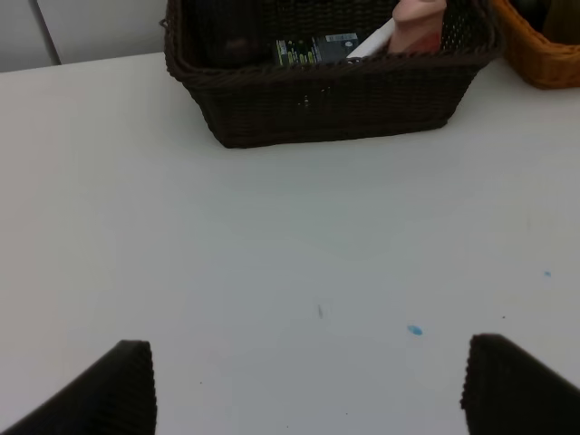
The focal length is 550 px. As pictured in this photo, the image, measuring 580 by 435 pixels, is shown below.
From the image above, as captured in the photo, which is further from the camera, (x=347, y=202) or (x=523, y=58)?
(x=523, y=58)

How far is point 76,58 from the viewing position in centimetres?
65.8

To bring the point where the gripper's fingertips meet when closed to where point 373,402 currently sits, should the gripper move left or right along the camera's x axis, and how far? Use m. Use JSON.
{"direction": "right", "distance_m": 0.050}

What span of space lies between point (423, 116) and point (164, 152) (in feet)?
0.831

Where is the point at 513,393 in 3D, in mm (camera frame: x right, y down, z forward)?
(39, 31, 99)

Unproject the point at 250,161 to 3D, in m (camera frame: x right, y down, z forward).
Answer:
(-0.043, -0.057, 0.530)

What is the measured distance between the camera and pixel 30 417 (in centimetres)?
8.9

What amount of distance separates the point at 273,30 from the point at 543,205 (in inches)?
13.09

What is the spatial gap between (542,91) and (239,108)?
332 millimetres

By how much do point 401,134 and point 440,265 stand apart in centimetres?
15.9

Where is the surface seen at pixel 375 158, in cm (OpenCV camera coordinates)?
(7.8, -6.1, 53.1)

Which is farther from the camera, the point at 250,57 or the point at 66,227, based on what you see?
the point at 250,57

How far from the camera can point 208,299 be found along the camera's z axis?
1.416 feet

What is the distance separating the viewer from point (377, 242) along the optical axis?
0.466 metres

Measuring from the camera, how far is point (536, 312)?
422mm

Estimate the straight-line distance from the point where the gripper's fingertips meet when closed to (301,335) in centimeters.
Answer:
29.2

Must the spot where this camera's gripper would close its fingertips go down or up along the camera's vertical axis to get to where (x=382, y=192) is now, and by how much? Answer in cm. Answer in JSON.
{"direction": "up", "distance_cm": 5.6}

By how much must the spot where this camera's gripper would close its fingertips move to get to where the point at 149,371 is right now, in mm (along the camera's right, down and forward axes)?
(-35, 2, -5)

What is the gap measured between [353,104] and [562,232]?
0.210 meters

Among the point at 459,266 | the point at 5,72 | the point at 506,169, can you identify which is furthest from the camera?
the point at 5,72

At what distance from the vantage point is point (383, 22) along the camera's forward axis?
0.615 m

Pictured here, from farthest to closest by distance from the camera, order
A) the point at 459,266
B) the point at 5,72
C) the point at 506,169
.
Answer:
the point at 5,72 > the point at 506,169 > the point at 459,266

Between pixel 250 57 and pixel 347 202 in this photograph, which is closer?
pixel 347 202

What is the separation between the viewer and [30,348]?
40.7 cm

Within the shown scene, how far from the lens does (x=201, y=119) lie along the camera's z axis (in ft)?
1.868

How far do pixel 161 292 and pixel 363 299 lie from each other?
160 mm

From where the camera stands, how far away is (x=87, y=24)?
2.066 feet
